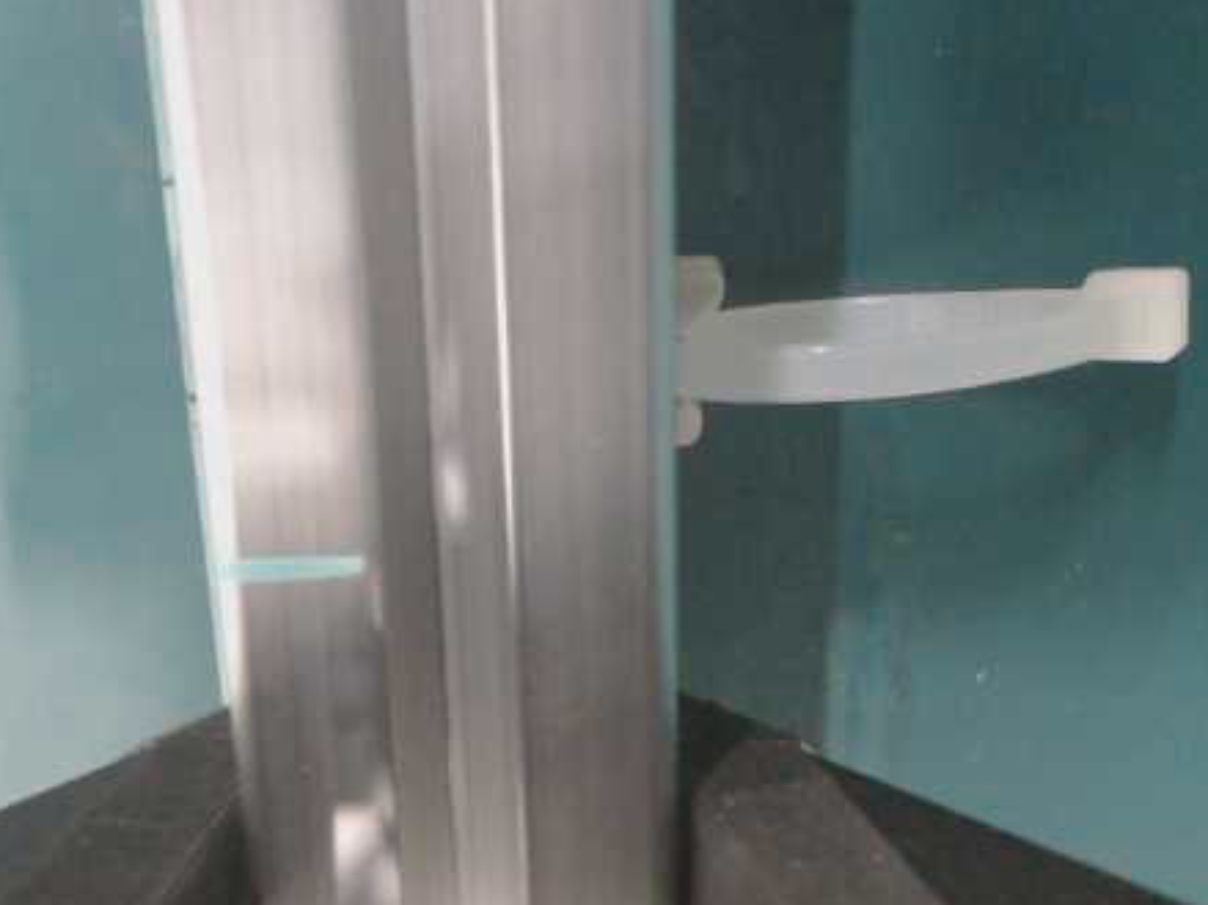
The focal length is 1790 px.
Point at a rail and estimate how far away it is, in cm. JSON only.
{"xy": [444, 281], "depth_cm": 11.2}
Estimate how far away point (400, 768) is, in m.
0.121
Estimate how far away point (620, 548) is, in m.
0.116
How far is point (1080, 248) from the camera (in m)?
0.169
